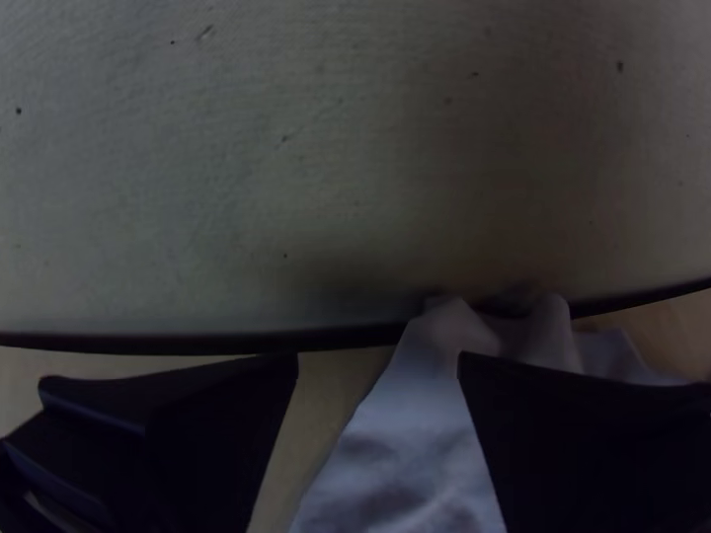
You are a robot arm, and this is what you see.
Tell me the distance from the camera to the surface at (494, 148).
9.9 centimeters
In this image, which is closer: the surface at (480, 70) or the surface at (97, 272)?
The surface at (480, 70)
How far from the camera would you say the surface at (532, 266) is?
15.6 centimeters
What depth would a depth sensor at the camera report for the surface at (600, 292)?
19.2 centimeters
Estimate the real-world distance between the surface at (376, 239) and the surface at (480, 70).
7.2 centimeters
